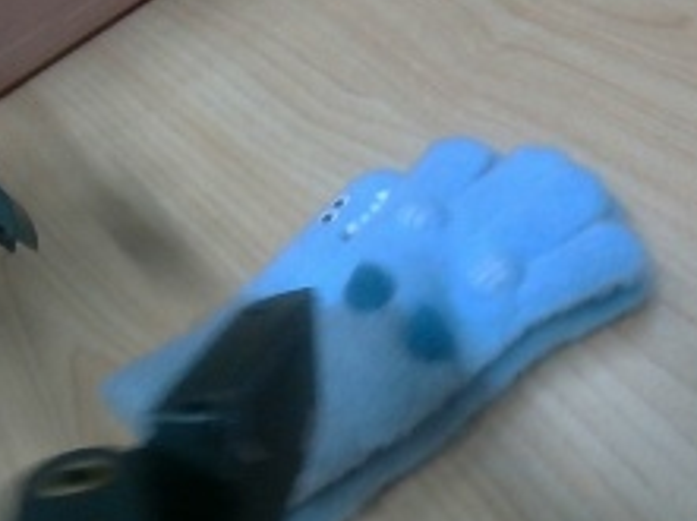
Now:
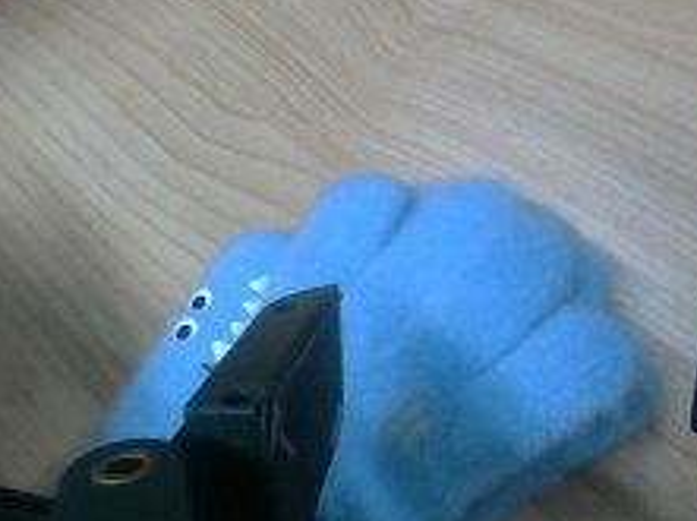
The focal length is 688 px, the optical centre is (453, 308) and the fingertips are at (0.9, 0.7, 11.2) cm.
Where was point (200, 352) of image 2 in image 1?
[342, 235]
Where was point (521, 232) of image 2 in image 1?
[572, 178]
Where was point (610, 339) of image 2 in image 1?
[627, 241]
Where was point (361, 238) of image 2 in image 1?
[458, 175]
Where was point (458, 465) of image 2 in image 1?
[518, 306]
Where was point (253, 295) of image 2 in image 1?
[377, 200]
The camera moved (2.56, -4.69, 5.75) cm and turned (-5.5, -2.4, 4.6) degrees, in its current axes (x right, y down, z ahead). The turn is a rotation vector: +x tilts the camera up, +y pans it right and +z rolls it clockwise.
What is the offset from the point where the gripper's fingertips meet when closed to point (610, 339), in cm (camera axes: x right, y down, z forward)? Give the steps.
Match in image 1: (627, 241)
Lens distortion: small
Without the rotation = (627, 241) rotated by (5.5, 2.4, -4.6) degrees = (652, 157)
Shift in y = 157 - 339 = -182 px
Pixels from centre = 157 - 308 = -151 px
Depth = (focal length × move down - pixels from centre × move ahead) / shift = (688 × (-4.69) - (-151) × 5.75) / (-182) = (-3226.72 - (-868.25)) / (-182) = -2358.47 / (-182) = 13.0 cm
Right of the camera = (x - centre x) × depth / focal length = (610 - 453) × 13.0 / 688 = 3.0 cm
Down from the camera = (y - centre y) × depth / focal length = (339 - 308) × 13.0 / 688 = 0.6 cm
Offset = (right, down, depth) - fingertips = (3.0, 0.6, 13.0) - (0.9, 0.7, 11.2) = (2.1, -0.1, 1.8) cm
Between the fingers? no
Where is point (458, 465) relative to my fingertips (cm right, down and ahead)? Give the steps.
Match in image 1: (518, 306)
Lens distortion: small
Without the rotation = (518, 306) rotated by (5.5, 2.4, -4.6) degrees = (545, 233)
Shift in y = 233 - 465 = -232 px
Pixels from centre = 233 - 308 = -75 px
Depth = (focal length × move down - pixels from centre × move ahead) / shift = (688 × (-4.69) - (-75) × 5.75) / (-232) = (-3226.72 - (-431.25)) / (-232) = -2795.47 / (-232) = 12.0 cm
Right of the camera = (x - centre x) × depth / focal length = (458 - 453) × 12.0 / 688 = 0.1 cm
Down from the camera = (y - centre y) × depth / focal length = (465 - 308) × 12.0 / 688 = 2.7 cm
Offset = (right, down, depth) - fingertips = (0.1, 2.7, 12.0) - (0.9, 0.7, 11.2) = (-0.8, 2.0, 0.8) cm
Between the fingers? no
